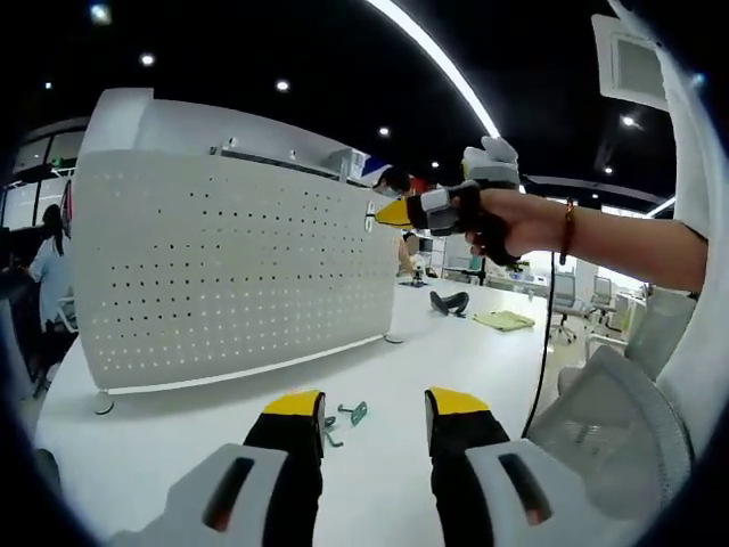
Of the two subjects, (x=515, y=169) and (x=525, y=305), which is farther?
(x=525, y=305)

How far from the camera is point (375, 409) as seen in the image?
0.34 metres

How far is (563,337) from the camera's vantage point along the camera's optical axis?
8.825ft

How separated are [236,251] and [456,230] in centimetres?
32.3

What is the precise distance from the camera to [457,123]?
114.58 inches

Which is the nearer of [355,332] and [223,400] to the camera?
[223,400]

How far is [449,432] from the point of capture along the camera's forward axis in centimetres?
7.0

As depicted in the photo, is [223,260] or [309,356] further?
[309,356]

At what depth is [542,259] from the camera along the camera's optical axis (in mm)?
4342

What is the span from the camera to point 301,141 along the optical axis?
2807 mm

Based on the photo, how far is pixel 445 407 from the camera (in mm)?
86

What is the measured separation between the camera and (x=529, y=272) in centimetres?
338.6

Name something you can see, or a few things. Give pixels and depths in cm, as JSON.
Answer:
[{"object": "tabletop", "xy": [456, 353], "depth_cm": 56.7}]

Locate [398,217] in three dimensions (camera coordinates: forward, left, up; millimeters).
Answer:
(277, -33, 74)

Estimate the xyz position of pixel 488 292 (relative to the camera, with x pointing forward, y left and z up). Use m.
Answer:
(1.599, -0.850, -0.093)

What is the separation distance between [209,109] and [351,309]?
2952 millimetres

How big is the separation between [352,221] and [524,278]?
3513 millimetres

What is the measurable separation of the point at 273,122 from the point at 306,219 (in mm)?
2991
